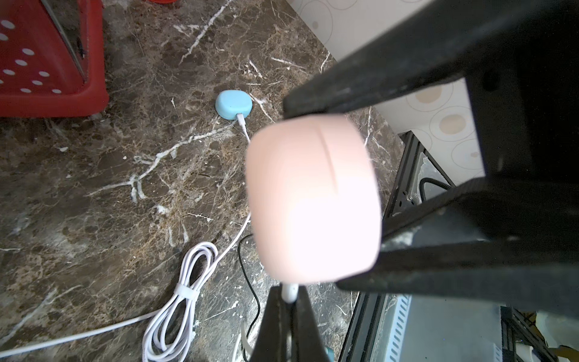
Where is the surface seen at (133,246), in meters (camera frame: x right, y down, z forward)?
(-0.181, 0.073, 0.240)

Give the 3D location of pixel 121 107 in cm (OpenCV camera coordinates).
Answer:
(-22.2, -9.2, 27.1)

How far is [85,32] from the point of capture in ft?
0.770

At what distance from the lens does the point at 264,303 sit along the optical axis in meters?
0.292

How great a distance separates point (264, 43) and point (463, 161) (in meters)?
0.639

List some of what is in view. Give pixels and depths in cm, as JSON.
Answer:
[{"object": "pink bluetooth headset case", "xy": [313, 201], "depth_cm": 4.0}, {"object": "blue case", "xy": [233, 105], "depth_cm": 32.3}]

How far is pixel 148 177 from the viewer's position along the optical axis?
0.265m

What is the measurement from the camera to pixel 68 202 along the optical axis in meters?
0.223

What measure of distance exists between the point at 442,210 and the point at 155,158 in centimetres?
31.1

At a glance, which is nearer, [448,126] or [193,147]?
[193,147]

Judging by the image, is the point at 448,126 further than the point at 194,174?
Yes

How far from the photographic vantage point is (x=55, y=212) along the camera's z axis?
21.6cm

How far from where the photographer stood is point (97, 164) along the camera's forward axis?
24.4 cm

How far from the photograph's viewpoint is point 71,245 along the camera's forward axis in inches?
8.46

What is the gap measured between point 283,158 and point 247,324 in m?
0.302

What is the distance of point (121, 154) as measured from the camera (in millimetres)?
257

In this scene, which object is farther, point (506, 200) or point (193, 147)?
point (193, 147)

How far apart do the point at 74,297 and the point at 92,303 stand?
16 millimetres
